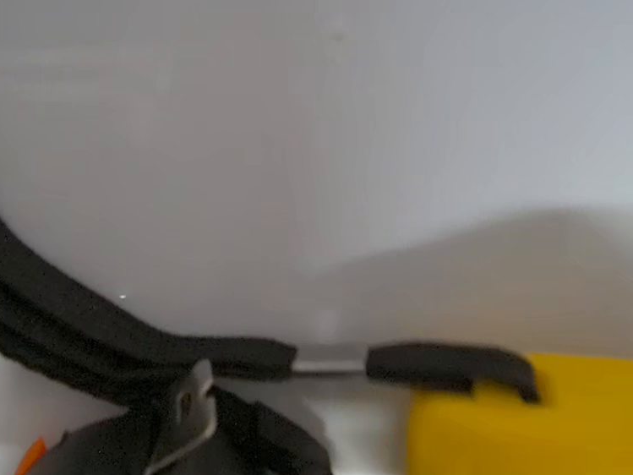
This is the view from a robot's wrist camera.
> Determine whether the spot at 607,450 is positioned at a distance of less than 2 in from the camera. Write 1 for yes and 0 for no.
0
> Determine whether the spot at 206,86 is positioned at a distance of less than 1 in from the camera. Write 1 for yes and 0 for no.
0
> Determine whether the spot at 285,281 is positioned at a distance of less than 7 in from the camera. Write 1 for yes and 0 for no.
1
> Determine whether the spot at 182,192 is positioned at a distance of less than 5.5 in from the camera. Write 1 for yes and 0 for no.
1
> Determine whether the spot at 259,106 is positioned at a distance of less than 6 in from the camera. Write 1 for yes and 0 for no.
1
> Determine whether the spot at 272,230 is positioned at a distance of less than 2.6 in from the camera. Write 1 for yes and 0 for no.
0
